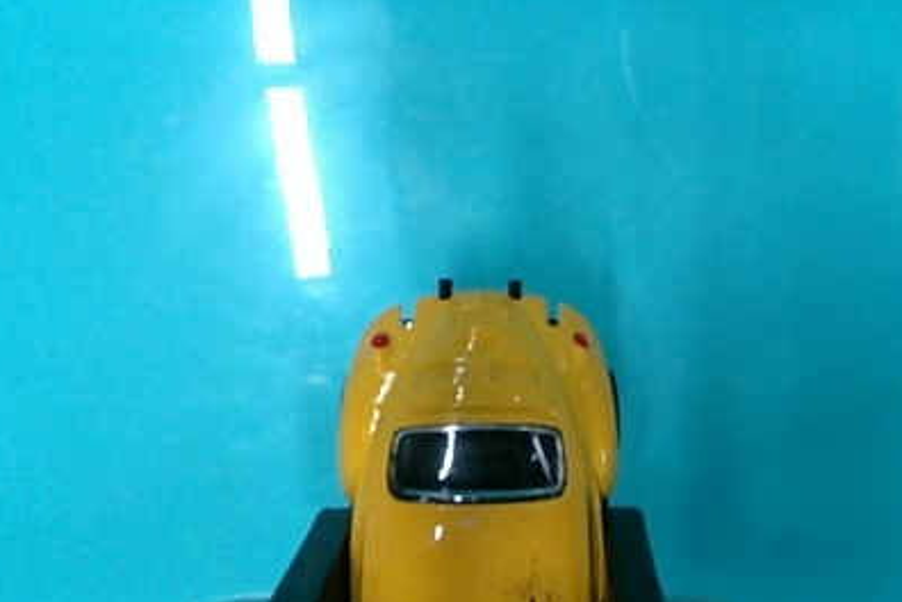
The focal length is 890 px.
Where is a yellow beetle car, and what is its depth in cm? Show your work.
Position in the image: (477, 422)
Edges: (354, 521), (602, 521)
Size in pixels = 602 - 354 = 248 px
True size ≈ 3.9 cm
Depth = focal length × true size / size in pixels = 890 × 3.9 / 248 = 14.0 cm
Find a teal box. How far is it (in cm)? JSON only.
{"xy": [422, 5], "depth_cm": 20.2}
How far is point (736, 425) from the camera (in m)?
0.222
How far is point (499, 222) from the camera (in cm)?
21.1
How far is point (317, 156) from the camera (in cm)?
20.6
